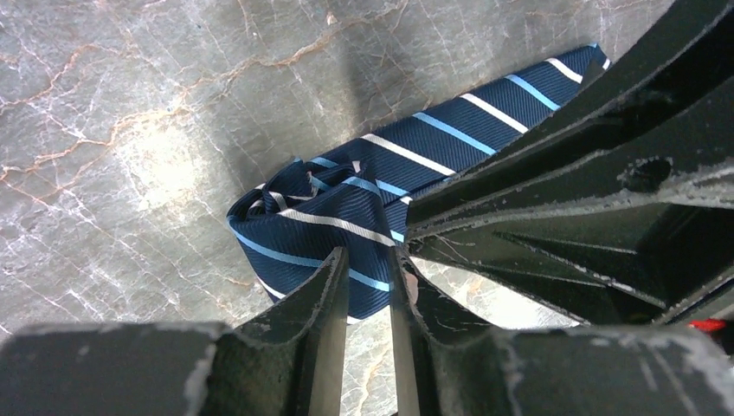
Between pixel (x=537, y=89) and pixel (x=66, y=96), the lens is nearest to pixel (x=66, y=96).
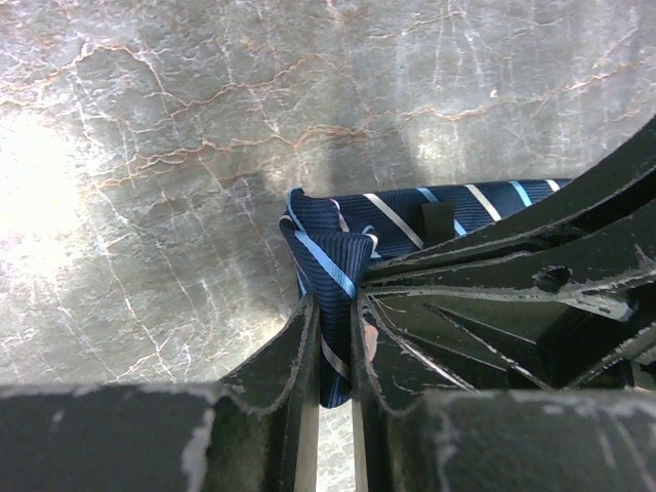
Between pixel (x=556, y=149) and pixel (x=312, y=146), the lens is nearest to pixel (x=312, y=146).
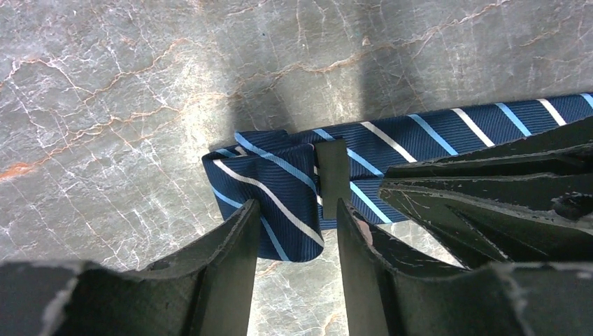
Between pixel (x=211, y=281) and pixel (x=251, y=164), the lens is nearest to pixel (x=211, y=281).
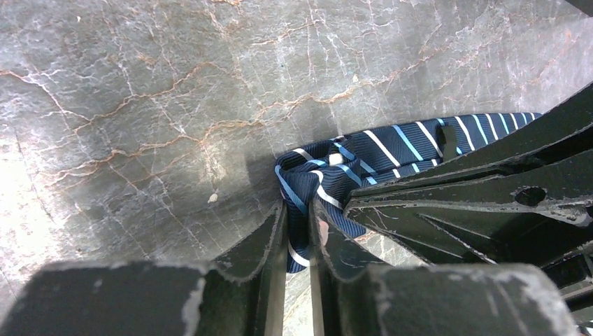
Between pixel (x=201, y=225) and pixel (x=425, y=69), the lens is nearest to pixel (x=201, y=225).
